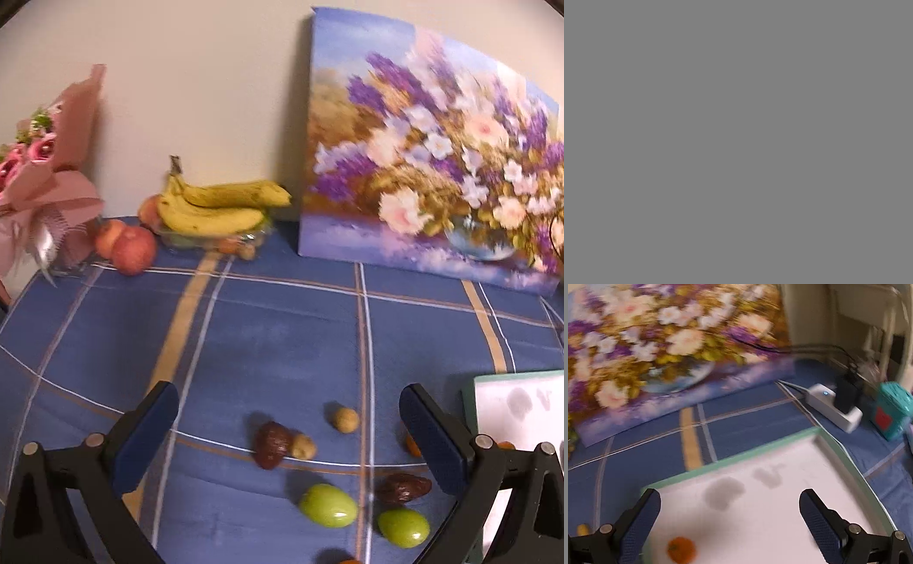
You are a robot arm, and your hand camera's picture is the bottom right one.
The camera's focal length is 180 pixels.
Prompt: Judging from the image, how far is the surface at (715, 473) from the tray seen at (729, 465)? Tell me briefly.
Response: Roughly 0.9 inches.

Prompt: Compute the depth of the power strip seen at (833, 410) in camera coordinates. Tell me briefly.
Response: It's roughly 12.3 inches from the lens.

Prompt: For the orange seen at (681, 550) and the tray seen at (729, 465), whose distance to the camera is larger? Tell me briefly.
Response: The tray is farther.

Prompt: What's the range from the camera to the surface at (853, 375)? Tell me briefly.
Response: 10.0 inches, roughly.

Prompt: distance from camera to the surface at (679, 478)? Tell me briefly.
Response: Its depth is about 9.5 inches.

